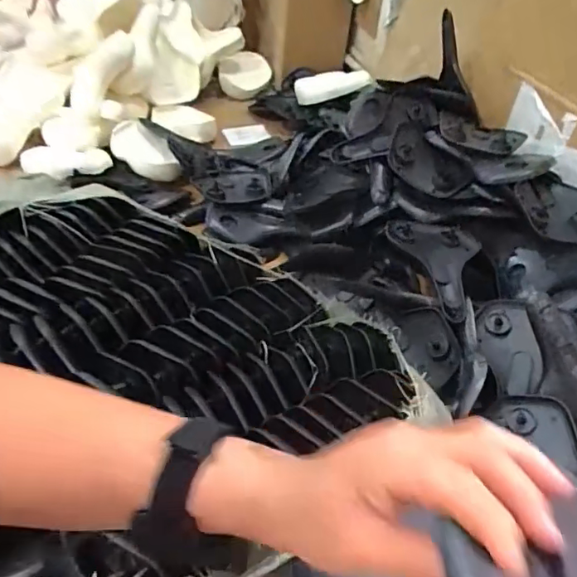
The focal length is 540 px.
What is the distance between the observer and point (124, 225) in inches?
39.45

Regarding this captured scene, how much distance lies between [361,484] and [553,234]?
805 millimetres

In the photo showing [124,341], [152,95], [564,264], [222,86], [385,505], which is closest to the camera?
[385,505]

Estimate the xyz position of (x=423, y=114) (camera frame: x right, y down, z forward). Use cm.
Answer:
(29.3, -37.3, 114.5)

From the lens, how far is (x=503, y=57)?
4.008 ft

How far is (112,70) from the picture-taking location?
5.086ft

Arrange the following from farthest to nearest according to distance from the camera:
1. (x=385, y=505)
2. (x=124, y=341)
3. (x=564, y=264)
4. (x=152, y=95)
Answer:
(x=152, y=95) > (x=564, y=264) > (x=124, y=341) > (x=385, y=505)

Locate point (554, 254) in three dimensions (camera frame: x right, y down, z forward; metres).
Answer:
(0.478, -0.060, 0.924)

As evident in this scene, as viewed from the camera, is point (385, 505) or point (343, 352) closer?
point (385, 505)

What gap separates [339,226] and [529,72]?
1.883 ft

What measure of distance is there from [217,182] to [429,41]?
820 millimetres

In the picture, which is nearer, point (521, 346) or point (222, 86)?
point (521, 346)

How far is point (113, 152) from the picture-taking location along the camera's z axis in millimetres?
1428

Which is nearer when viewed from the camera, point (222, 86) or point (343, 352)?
point (343, 352)

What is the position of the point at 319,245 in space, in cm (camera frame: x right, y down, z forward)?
(6.7, -8.7, 110.1)

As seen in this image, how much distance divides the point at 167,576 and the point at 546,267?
77.1cm

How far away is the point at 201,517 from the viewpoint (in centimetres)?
28.2

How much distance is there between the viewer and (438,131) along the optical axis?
1.083 m

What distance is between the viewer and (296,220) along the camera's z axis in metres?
1.208

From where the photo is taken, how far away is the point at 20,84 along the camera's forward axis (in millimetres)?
1734

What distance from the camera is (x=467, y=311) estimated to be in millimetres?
857

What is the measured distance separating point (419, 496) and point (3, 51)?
1944mm

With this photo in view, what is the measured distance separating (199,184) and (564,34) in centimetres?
85.1
